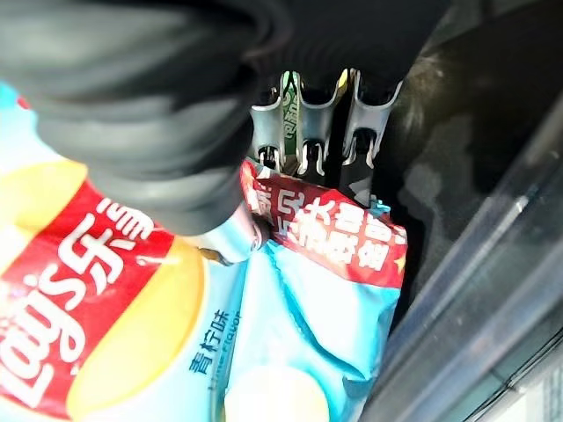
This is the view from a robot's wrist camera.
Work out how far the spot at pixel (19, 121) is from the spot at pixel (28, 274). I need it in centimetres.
around 6.2 centimetres
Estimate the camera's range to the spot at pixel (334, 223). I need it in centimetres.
around 11.0 centimetres
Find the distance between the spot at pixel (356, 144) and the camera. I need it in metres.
around 0.114 metres
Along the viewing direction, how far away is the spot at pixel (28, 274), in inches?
around 3.5 inches
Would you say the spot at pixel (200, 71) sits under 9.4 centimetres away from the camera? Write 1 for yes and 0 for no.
1
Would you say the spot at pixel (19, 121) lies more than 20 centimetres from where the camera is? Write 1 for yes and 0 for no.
0
